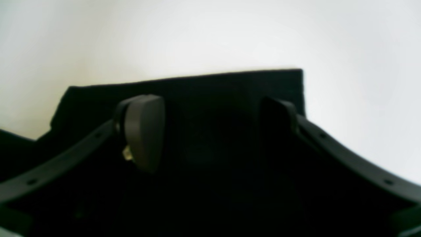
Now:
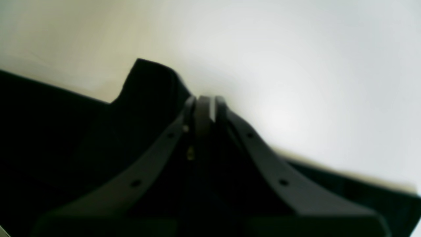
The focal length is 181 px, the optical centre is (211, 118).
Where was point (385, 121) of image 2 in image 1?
[348, 133]
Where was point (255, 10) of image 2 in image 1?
[190, 35]
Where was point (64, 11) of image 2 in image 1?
[21, 58]
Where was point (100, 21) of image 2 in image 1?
[51, 62]
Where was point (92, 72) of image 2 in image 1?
[39, 112]
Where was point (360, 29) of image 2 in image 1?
[296, 39]
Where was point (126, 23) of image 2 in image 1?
[73, 62]
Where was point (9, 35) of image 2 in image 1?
out of view
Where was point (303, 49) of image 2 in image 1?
[242, 66]
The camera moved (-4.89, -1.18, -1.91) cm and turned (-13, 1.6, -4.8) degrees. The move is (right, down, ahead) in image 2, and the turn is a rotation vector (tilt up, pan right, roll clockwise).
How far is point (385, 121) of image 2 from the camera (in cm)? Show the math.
Match in image 1: (348, 133)
Lens distortion: small
Without the rotation = (348, 133) rotated by (13, -1.6, 4.8) degrees = (340, 103)
Parallax in x = 340 - 385 = -45 px
Pixels from centre = 340 - 211 = 129 px
Depth = (focal length × move right - pixels from centre × move ahead) / parallax = (181 × (-4.89) - 129 × (-1.91)) / (-45) = (-885.09 - (-246.39)) / (-45) = -638.7 / (-45) = 14.2 cm
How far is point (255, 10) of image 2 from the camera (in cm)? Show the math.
Match in image 1: (190, 35)
Lens distortion: small
Without the rotation = (190, 35) rotated by (13, -1.6, 4.8) degrees = (191, -24)
Parallax in x = 191 - 255 = -64 px
Pixels from centre = 191 - 211 = -20 px
Depth = (focal length × move right - pixels from centre × move ahead) / parallax = (181 × (-4.89) - (-20) × (-1.91)) / (-64) = (-885.09 - 38.2) / (-64) = -923.29 / (-64) = 14.4 cm
